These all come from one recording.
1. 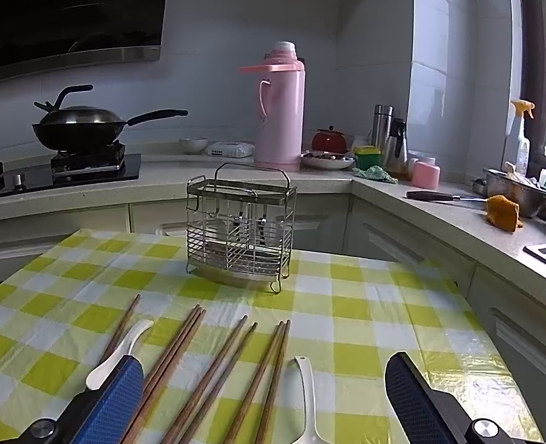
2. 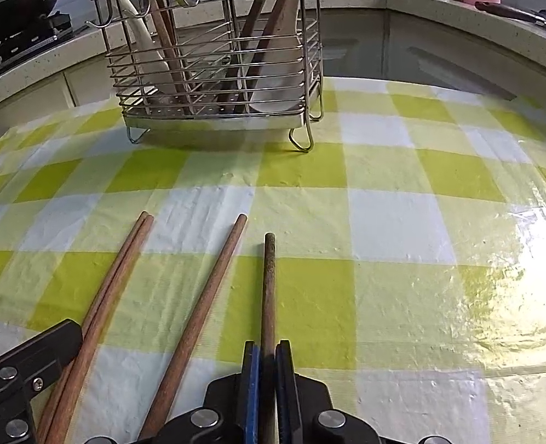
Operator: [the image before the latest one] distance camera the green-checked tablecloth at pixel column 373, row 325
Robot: Roughly 0.44 m
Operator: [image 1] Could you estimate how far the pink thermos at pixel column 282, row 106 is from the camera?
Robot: Roughly 0.88 m
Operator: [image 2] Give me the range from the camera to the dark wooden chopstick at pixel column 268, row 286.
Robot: Roughly 0.15 m
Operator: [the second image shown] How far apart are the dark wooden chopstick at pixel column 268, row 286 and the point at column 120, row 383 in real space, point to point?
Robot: Roughly 0.08 m
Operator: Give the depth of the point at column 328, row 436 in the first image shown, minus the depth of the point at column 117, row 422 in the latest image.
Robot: 0.15 m
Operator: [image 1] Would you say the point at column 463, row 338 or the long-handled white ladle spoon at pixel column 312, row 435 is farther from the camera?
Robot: The point at column 463, row 338
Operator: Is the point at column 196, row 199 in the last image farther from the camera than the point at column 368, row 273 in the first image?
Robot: No
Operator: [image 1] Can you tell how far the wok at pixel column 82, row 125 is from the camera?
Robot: Roughly 0.80 m
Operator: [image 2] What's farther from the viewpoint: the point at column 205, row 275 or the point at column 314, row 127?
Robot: The point at column 314, row 127
